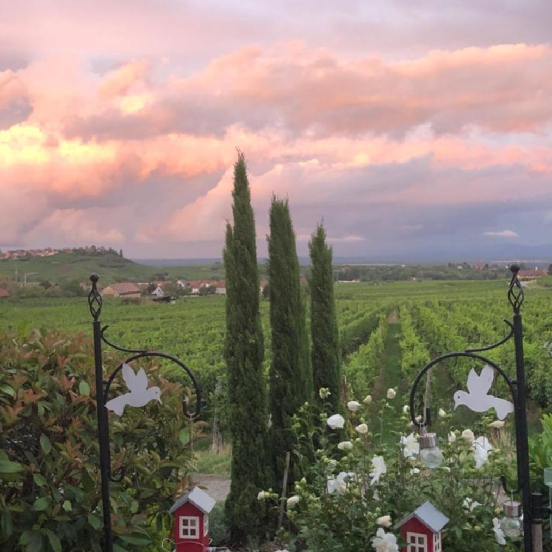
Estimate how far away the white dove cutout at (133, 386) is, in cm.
353.1
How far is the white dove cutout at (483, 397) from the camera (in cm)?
335.7
